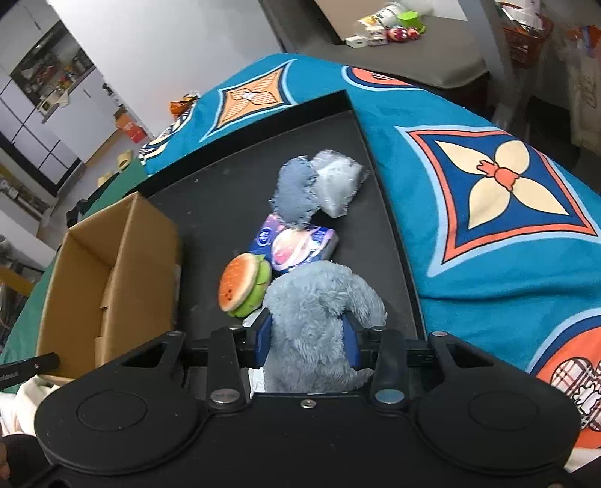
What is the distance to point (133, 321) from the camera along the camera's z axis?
21.7 centimetres

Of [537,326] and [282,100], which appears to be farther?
[282,100]

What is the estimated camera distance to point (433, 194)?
0.239 meters

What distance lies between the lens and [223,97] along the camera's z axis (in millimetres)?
508

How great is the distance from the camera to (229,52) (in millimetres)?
1227

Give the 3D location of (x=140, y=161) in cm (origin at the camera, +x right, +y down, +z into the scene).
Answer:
(-37.5, -19.4, 52.3)

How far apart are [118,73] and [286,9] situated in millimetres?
1030

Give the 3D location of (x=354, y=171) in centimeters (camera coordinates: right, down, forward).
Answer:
(4.3, -7.2, 25.3)

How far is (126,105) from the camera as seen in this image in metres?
1.103

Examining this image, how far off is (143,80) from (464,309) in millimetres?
1574

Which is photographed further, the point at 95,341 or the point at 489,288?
the point at 95,341

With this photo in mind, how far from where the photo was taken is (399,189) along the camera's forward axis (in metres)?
0.254

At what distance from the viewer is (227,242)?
30.1cm

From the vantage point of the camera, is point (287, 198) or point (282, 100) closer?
point (287, 198)

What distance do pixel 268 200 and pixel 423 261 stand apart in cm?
17.9

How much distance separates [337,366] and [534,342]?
0.541 ft

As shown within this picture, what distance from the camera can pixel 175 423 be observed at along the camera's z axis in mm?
43

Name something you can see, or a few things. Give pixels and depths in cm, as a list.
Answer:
- black tray (225,195): 34.1 cm
